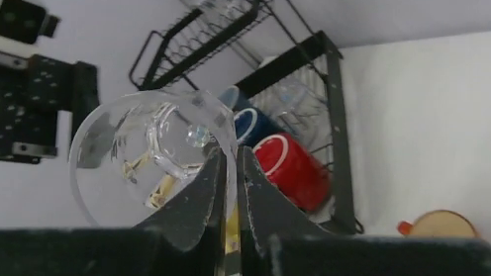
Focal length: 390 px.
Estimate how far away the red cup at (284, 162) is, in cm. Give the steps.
True size ~ 11.6 cm
Opposite edges: (261, 141), (324, 199)
Size in the image = sqrt((324 - 261)**2 + (199 - 141)**2) = 86 px
Distance = focal length * true size / size in the image = 390 * 11.6 / 86 = 52.6 cm
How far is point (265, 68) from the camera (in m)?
0.804
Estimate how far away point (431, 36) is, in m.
0.612
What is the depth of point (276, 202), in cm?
9.3
